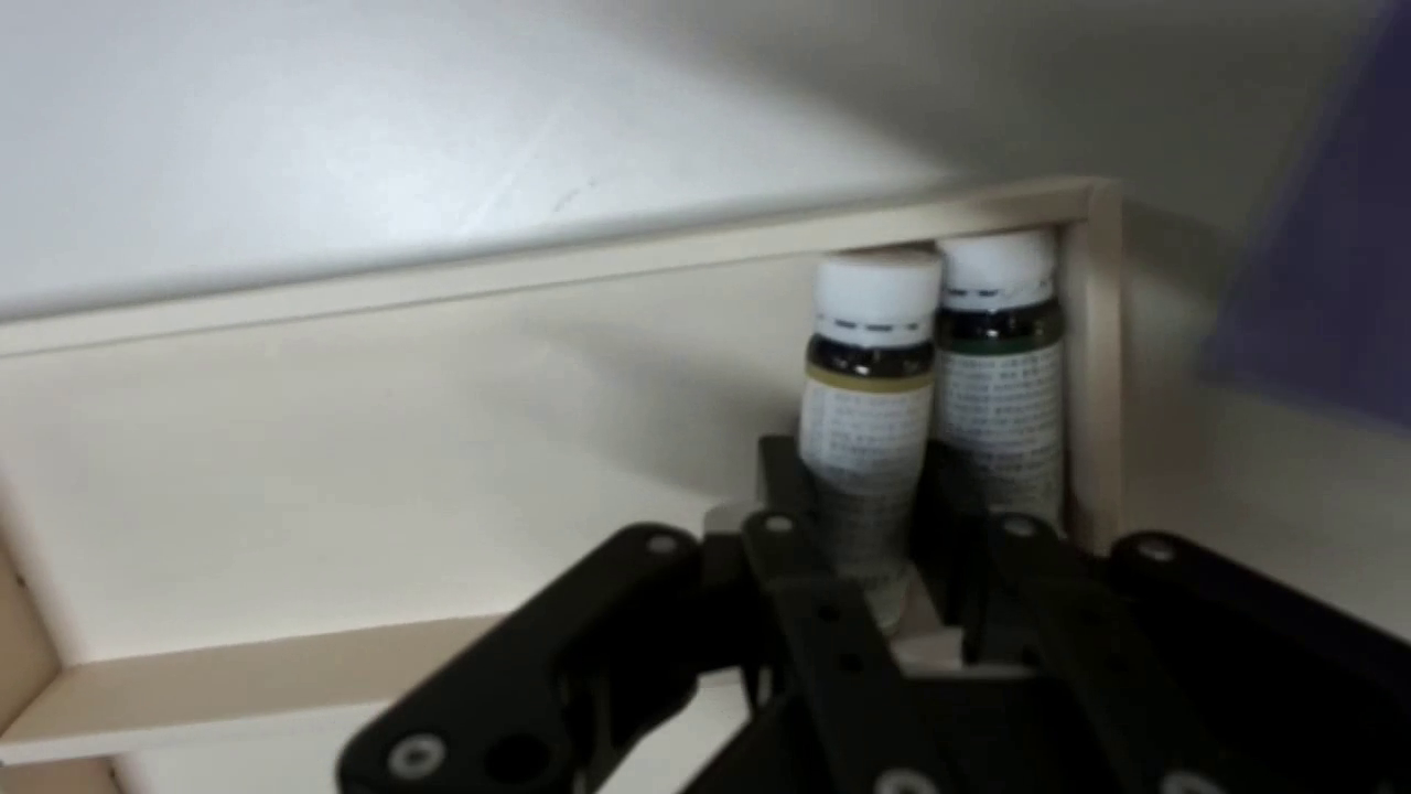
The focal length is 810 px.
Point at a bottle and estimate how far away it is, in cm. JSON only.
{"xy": [864, 426], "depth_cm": 15.5}
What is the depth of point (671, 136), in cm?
16.3
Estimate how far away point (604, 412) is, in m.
0.182
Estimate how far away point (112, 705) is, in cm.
18.6
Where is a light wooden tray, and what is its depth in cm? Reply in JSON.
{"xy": [321, 461], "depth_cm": 18.2}
